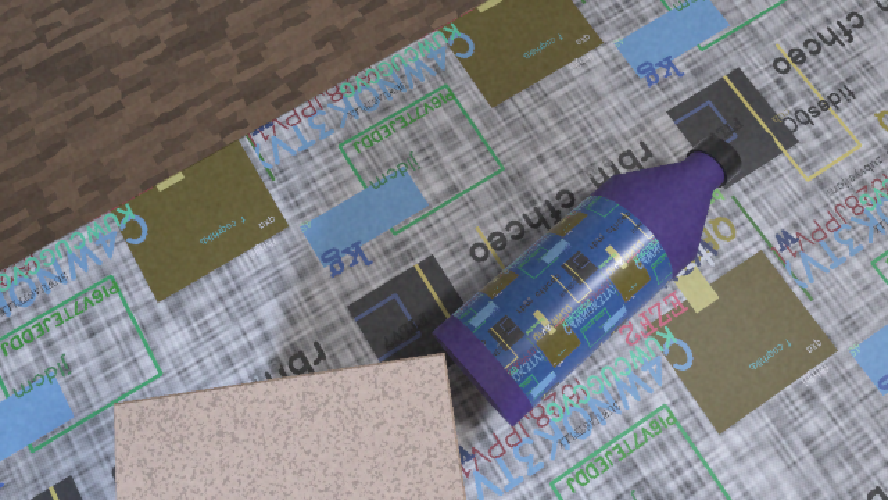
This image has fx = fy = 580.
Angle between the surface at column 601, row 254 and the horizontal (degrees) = 7
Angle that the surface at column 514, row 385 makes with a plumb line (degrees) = 62
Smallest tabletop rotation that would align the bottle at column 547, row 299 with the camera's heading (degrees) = 47
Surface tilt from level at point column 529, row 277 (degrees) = 38
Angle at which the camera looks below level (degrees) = 77
